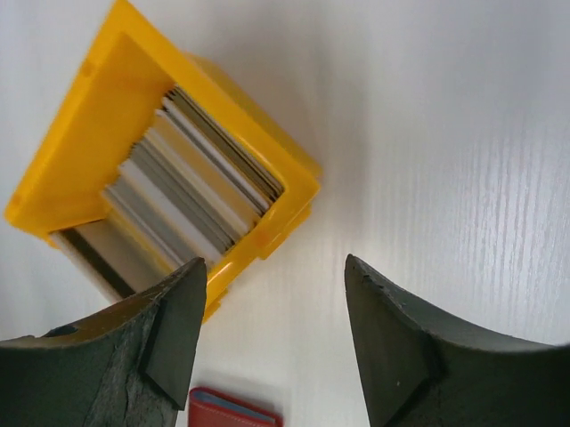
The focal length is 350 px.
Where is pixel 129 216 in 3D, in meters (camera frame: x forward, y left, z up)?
(0.220, 0.098, 0.000)

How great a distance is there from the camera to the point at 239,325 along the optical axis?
257mm

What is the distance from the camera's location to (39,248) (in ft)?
0.986

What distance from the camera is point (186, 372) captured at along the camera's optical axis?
0.375 ft

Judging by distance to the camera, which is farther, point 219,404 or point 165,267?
point 219,404

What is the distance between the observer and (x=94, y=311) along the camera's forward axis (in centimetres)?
29.8

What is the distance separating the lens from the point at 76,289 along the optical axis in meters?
0.299

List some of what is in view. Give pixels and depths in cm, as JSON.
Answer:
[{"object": "yellow bin", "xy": [99, 124], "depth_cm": 18.6}, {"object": "cards", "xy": [191, 190], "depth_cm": 20.4}]

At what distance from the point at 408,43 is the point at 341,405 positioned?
238 mm

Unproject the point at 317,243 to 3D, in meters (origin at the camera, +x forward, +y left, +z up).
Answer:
(0.225, -0.021, -0.017)

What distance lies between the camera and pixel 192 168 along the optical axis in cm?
20.1

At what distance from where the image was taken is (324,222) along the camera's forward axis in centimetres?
22.1

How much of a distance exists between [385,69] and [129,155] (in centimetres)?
15.9

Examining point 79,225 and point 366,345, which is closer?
point 366,345

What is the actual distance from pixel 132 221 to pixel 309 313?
0.131 m

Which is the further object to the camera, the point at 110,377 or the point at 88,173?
the point at 88,173

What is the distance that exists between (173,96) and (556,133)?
205mm

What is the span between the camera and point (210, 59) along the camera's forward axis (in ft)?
0.717
